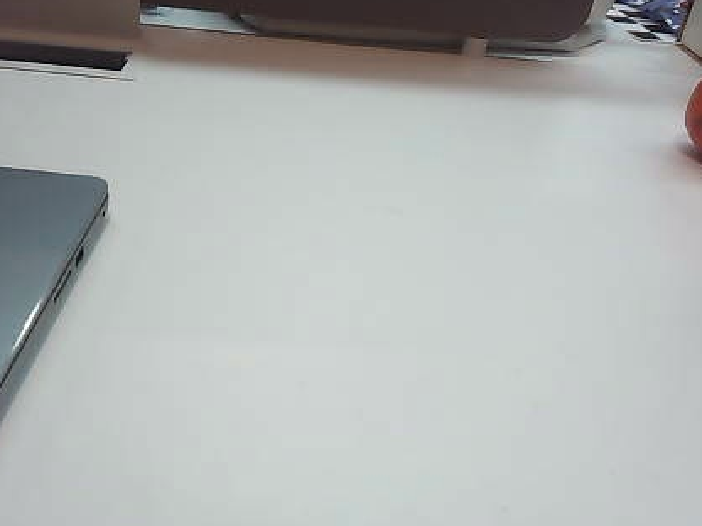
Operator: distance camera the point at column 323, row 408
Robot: Somewhere near 31.6cm.
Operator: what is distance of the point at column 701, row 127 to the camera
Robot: The depth is 59.4cm.
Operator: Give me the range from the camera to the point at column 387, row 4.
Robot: Approximately 72.9cm.
